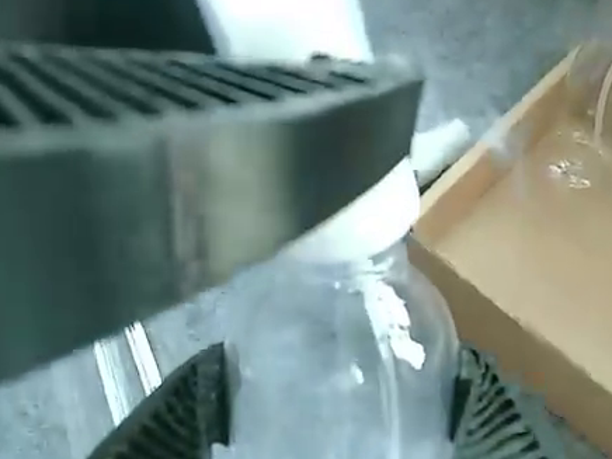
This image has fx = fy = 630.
the bottle seen at (336, 393) camera range = 10.4 centimetres
viewer distance to pixel (407, 372) = 10.2 centimetres
pixel (323, 310) z distance from camera = 9.7 centimetres
pixel (402, 299) vs pixel (459, 48) nearer camera = Pixel (402, 299)
pixel (520, 128) depth value = 26.2 centimetres
